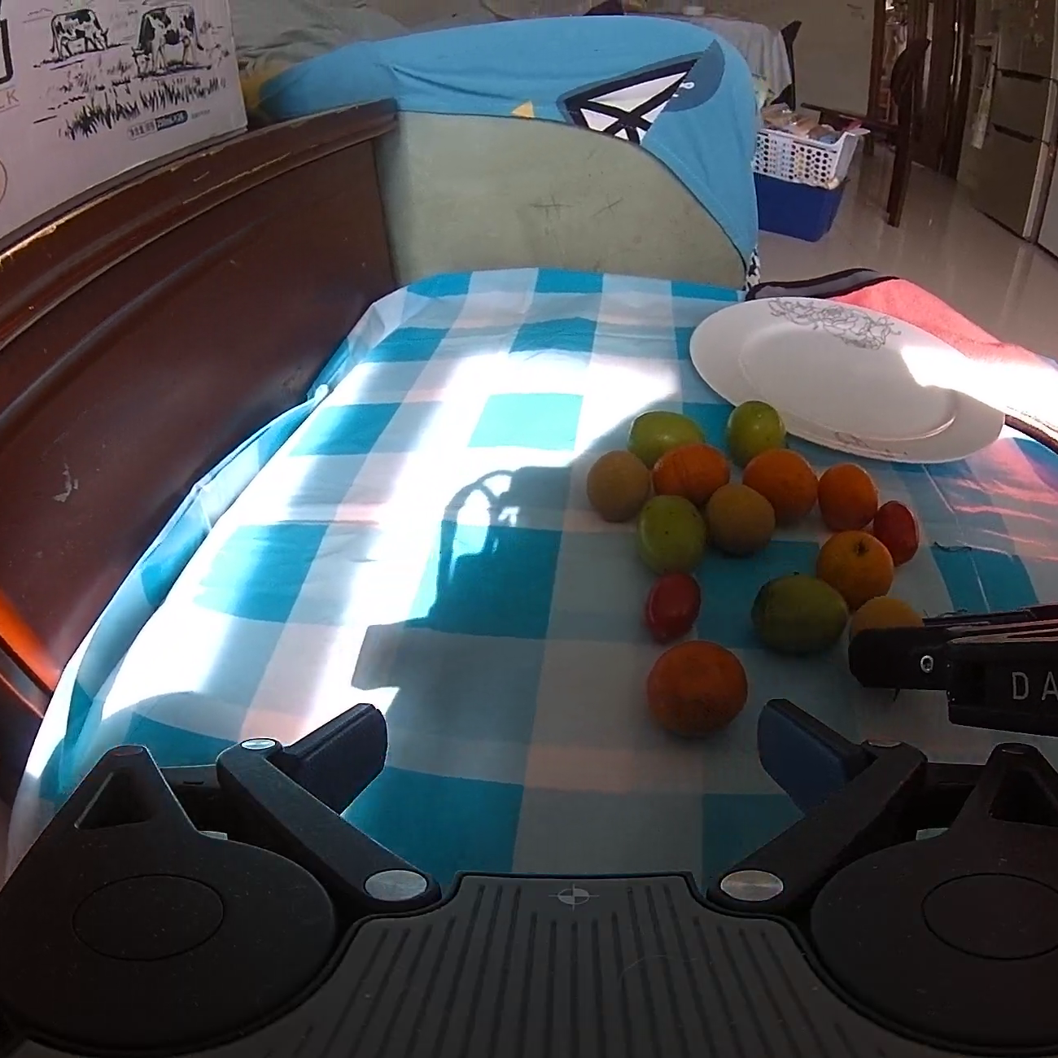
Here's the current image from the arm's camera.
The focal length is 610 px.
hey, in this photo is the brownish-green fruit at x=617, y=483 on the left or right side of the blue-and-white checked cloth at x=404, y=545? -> Right.
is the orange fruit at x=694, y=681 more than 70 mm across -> No.
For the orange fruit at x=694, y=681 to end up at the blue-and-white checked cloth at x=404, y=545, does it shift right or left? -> Left.
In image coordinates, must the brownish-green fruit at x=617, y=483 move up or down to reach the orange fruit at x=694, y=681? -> Down.
